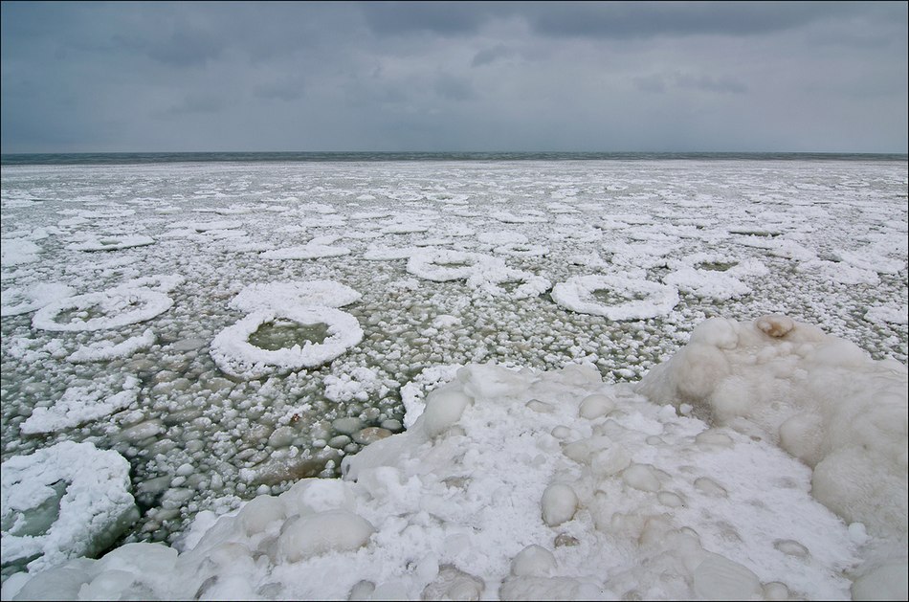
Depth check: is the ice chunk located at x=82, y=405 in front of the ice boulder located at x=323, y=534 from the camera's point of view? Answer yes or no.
no
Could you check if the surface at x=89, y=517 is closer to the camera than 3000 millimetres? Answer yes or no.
yes
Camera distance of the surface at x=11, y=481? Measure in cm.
236.6
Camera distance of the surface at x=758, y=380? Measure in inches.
79.7
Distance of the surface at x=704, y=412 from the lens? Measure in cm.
208.9
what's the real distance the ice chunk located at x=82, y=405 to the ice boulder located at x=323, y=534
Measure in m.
2.038
